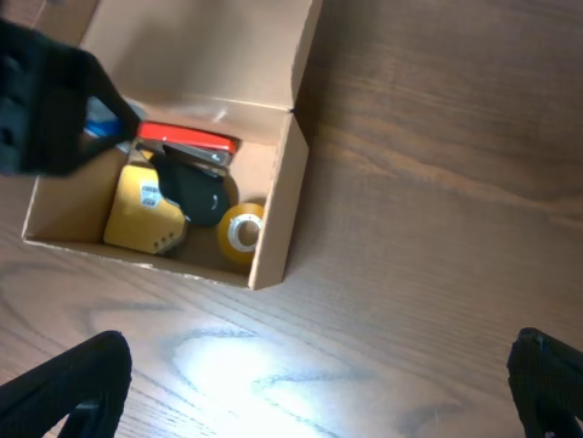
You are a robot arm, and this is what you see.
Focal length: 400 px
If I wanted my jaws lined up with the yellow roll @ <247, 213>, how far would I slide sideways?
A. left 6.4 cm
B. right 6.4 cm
A
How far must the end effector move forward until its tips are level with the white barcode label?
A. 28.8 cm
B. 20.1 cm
A
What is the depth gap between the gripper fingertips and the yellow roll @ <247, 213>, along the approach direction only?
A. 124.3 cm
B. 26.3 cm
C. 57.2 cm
B
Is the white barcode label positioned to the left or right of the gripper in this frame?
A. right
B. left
B
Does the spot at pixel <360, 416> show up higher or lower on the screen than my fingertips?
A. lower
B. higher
A
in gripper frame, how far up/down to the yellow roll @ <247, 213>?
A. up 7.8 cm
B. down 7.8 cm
B
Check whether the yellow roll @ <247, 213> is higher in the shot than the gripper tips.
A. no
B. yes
B
